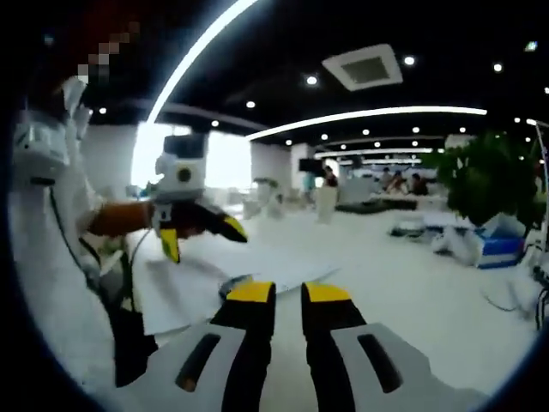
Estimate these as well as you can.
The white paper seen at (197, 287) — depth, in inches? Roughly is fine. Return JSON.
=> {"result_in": 8}
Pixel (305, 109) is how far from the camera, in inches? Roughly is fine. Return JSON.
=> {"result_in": 164}
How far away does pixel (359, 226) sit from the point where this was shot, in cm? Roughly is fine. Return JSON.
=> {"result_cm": 60}
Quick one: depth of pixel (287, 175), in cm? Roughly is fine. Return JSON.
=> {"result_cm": 659}
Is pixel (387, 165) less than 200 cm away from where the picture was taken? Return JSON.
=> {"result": false}
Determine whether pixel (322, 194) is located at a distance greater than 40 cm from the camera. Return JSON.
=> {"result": true}
